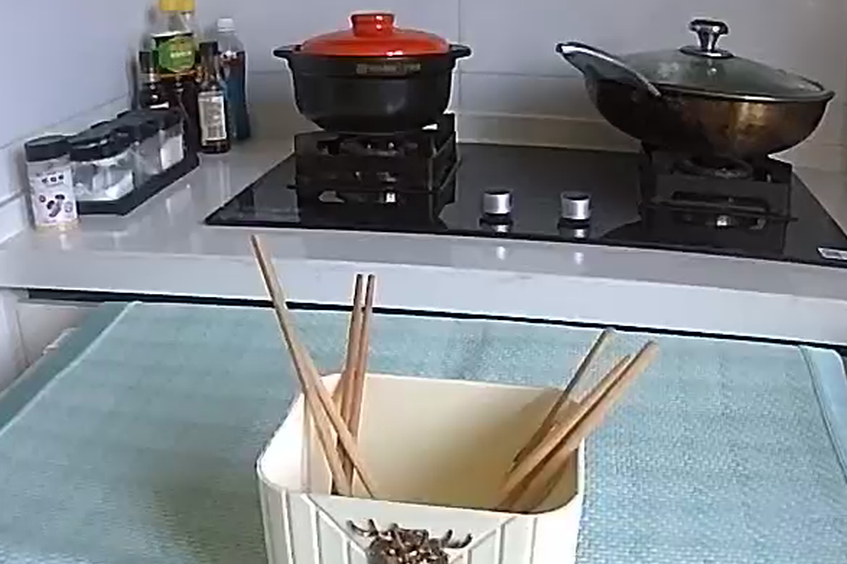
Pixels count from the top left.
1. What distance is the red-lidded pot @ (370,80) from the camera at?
Approximately 1038 millimeters.
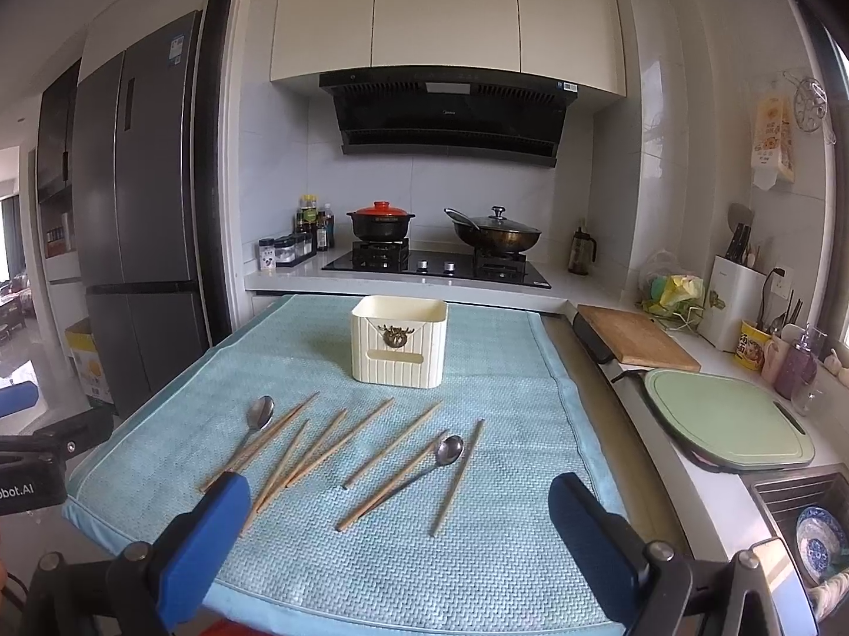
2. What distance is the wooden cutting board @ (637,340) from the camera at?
Approximately 665 millimeters.
